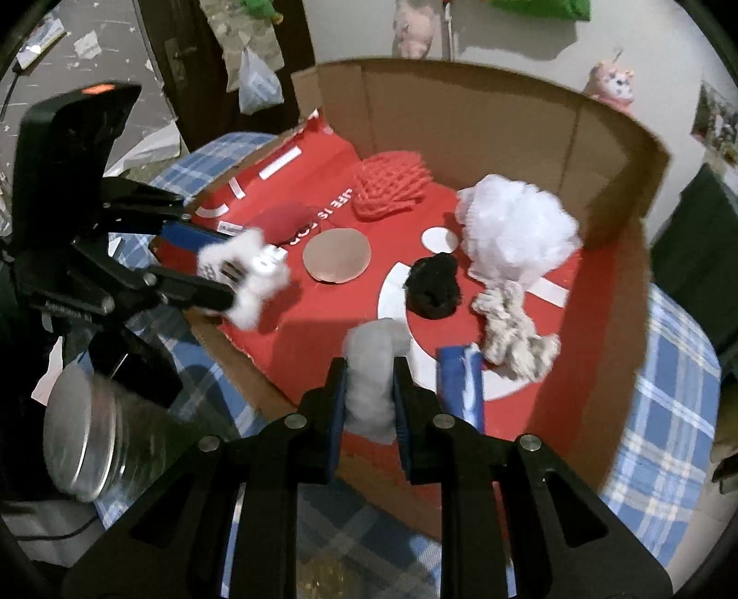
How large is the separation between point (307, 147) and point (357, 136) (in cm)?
6.2

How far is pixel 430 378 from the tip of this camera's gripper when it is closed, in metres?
0.06

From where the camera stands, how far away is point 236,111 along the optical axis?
1.02 meters

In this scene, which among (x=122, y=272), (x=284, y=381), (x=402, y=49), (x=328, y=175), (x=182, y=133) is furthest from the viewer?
(x=182, y=133)

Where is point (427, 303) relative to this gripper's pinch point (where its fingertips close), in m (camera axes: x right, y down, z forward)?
(0.039, -0.030, 0.054)

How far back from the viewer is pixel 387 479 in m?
0.13

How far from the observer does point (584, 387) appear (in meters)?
0.13

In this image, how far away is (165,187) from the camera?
1.409 feet

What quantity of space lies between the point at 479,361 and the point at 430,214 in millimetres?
154

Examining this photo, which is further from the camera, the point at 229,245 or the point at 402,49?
the point at 402,49

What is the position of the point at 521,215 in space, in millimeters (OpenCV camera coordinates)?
(104, -52, 166)

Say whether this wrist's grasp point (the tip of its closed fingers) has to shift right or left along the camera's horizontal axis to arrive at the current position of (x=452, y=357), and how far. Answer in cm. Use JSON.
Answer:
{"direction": "right", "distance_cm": 5.1}

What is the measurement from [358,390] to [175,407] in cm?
18.2

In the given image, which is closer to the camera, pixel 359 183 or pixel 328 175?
pixel 359 183

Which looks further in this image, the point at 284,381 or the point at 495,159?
the point at 495,159

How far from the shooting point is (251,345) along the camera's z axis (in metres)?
0.19

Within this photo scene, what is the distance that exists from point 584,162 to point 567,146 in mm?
19

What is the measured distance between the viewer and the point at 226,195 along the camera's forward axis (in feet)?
0.86

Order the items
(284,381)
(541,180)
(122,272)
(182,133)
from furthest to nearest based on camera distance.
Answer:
(182,133) → (541,180) → (284,381) → (122,272)

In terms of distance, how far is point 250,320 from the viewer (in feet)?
0.49

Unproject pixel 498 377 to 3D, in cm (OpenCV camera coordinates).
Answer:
(8.6, 5.4, 16.5)

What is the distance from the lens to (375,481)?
0.12 m

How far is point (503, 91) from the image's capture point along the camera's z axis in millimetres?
167

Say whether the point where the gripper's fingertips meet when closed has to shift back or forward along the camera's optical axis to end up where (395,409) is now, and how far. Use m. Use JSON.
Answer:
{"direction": "back", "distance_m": 0.029}

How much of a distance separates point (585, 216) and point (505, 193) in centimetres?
10.0

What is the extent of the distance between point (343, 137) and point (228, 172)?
15.0 cm

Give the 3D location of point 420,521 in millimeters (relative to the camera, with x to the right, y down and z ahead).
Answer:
(25, 105, 98)
